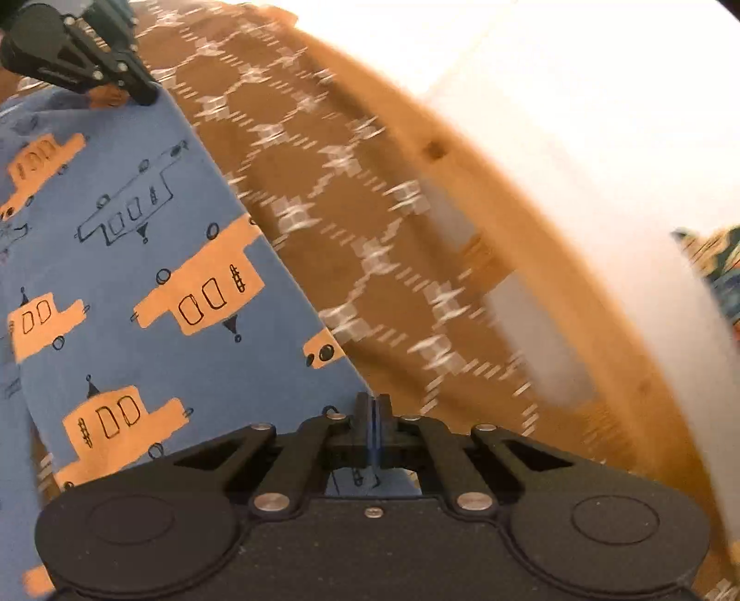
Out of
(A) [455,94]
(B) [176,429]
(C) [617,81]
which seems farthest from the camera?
(A) [455,94]

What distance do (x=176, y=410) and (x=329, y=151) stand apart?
0.257 m

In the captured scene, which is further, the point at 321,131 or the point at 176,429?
the point at 321,131

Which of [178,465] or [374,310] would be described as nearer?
[178,465]

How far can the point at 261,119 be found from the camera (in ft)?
0.935

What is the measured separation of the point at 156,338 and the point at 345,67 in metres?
0.374

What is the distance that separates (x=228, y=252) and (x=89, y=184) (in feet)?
0.386

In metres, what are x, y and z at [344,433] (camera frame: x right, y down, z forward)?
(-0.009, 0.034, 0.100)

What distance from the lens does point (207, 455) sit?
0.071 meters

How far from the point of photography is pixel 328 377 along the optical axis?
0.500 feet

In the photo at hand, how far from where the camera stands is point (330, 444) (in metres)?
0.091

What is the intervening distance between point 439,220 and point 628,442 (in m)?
0.269

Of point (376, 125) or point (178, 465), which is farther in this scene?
point (376, 125)

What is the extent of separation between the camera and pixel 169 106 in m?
0.184

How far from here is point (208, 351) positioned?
14.8cm

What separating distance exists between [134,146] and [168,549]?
0.250m

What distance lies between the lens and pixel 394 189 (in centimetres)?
30.2

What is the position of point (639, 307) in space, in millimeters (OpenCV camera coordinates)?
(254, -12, 262)

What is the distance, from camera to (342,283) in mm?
262

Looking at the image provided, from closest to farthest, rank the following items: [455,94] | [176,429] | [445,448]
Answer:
[445,448]
[176,429]
[455,94]

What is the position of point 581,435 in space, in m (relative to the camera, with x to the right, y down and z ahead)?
(0.166, 0.093, 0.233)

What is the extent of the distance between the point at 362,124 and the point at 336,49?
6.01 inches

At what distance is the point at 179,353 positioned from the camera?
146 mm
